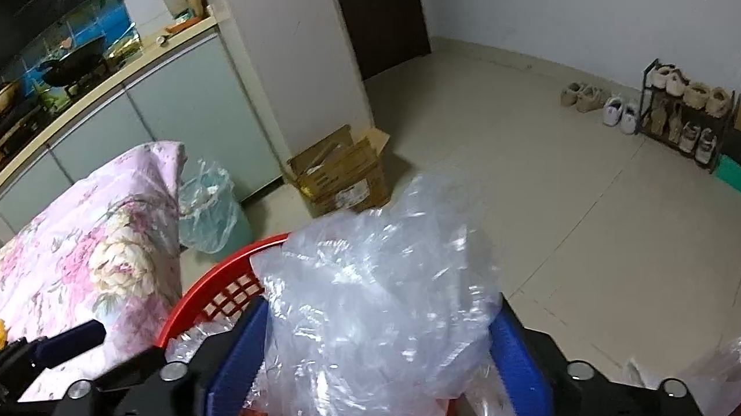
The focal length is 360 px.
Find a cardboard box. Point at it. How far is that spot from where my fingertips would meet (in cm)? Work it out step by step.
Where the fingertips would meet: at (380, 310), depth ~ 12.9 cm
Cardboard box: at (340, 172), depth ~ 110.3 cm
Ahead = object depth - fingertip depth = 110.3 - 12.9 = 97.4 cm
Right of the fingertips ~ -11.7 cm
Down from the fingertips ~ -15.9 cm
Straight-line distance = sqrt(ahead**2 + right**2 + down**2) = sqrt(97.4**2 + (-11.7)**2 + (-15.9)**2) = 99.4 cm
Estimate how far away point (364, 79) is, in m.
2.150
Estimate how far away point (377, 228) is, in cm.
11.2
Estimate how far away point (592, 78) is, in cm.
147.2
